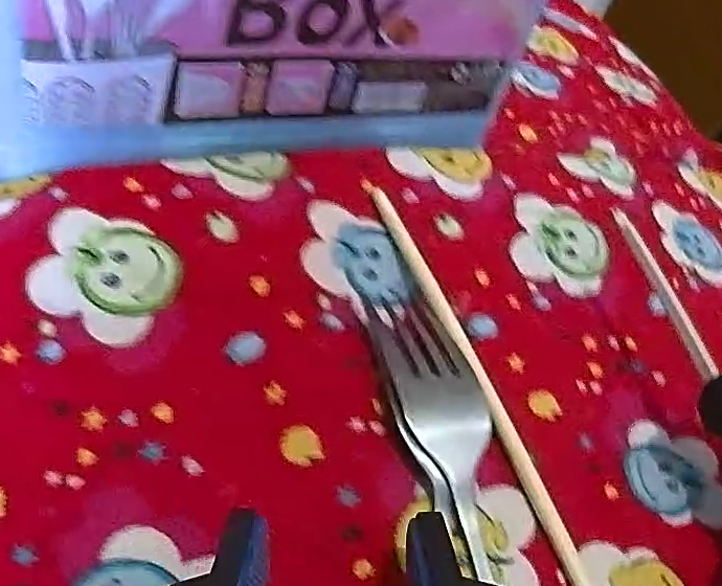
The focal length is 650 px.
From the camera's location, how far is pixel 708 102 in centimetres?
90.7

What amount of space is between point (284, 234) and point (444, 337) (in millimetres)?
53

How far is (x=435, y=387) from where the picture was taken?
0.511ft

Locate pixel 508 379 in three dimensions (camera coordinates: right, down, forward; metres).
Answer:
(0.042, 0.024, 0.178)

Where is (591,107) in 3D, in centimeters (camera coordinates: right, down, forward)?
(12.5, -10.3, 32.7)

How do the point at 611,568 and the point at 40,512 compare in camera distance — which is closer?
the point at 40,512

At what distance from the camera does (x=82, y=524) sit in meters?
0.122

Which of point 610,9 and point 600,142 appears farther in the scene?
point 610,9

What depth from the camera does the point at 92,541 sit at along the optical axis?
0.120 m

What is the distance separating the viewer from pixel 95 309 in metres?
0.150

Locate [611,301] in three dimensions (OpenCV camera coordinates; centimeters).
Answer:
(8.5, 0.2, 20.9)

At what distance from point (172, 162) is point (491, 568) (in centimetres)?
14.2

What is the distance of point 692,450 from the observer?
0.576 feet

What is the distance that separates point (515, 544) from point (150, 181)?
0.138 metres

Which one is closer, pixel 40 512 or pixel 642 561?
pixel 40 512

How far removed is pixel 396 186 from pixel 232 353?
0.279 ft

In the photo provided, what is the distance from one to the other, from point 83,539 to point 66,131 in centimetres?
11.7

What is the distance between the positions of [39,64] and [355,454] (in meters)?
0.133

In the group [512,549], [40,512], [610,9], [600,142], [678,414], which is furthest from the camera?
[610,9]

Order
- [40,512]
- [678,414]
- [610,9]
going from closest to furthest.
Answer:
[40,512] → [678,414] → [610,9]

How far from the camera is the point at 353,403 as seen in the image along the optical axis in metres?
0.157

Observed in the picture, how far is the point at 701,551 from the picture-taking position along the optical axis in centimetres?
15.2

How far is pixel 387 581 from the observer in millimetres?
129
